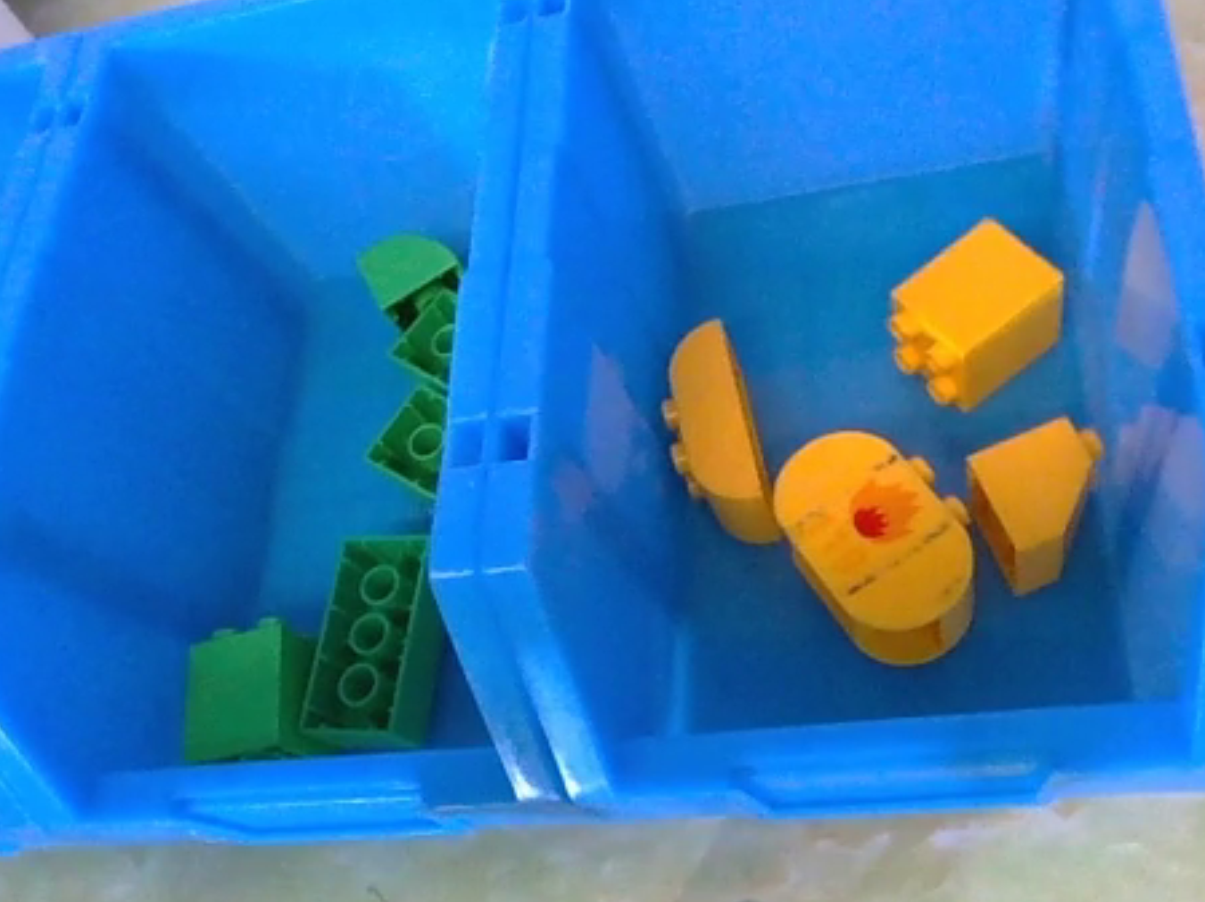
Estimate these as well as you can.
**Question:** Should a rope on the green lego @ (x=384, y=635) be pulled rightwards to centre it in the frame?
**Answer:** yes

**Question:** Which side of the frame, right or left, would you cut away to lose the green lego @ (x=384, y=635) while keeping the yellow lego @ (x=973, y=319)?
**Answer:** left

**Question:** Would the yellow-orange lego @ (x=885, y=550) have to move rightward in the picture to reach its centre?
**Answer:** no

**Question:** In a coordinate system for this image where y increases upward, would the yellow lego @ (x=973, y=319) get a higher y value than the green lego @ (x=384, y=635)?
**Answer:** yes

